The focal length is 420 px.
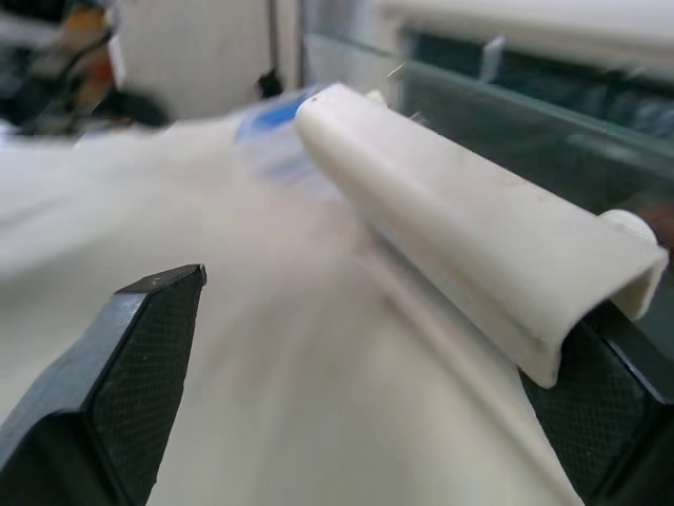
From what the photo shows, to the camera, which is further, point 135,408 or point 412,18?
point 412,18

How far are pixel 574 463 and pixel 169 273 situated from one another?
0.087m

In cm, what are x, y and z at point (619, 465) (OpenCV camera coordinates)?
(4.4, 3.2, 6.2)

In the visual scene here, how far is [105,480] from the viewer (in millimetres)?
60

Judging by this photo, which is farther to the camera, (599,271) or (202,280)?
(202,280)

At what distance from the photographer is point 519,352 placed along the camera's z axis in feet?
0.255

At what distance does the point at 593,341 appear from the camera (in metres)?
0.066

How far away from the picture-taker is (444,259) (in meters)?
0.092

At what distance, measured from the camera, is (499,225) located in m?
0.083

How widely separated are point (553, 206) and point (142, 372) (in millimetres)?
81

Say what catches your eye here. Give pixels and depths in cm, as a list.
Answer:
- cream bar handle (464, 242): 8.5 cm

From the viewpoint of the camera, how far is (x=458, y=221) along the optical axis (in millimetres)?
88

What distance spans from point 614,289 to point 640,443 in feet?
0.076

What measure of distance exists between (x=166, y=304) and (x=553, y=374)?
71 millimetres

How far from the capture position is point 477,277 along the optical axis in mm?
81

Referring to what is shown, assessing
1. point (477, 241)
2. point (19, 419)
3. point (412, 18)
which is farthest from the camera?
point (412, 18)

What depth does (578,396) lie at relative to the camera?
2.73 inches

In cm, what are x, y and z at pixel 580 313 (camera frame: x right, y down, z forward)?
(4.2, 1.0, 6.9)
